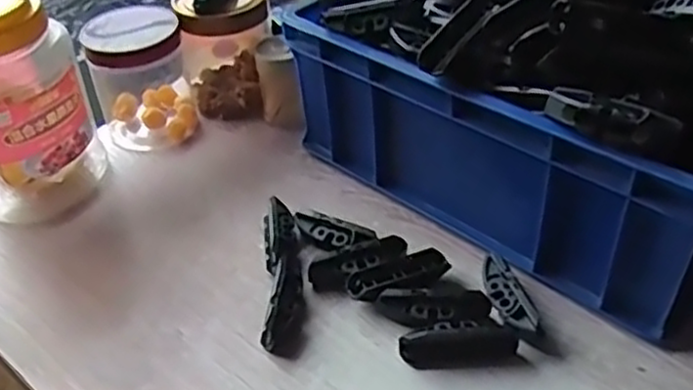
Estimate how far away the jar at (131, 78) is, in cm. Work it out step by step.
Edge pixels: (124, 7), (154, 150)
Real span ~ 13.3 cm
Apparent span = sqrt((154 - 124)**2 + (150 - 7)**2) = 146 px
Focal length ~ 720 px
Depth = focal length * real span / apparent span = 720 * 13.3 / 146 = 65.6 cm
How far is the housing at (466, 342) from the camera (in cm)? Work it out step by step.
Edge pixels: (398, 349), (518, 336)
Real span ~ 7.6 cm
Apparent span = sqrt((518 - 398)**2 + (349 - 336)**2) = 121 px
Depth = focal length * real span / apparent span = 720 * 7.6 / 121 = 45.2 cm
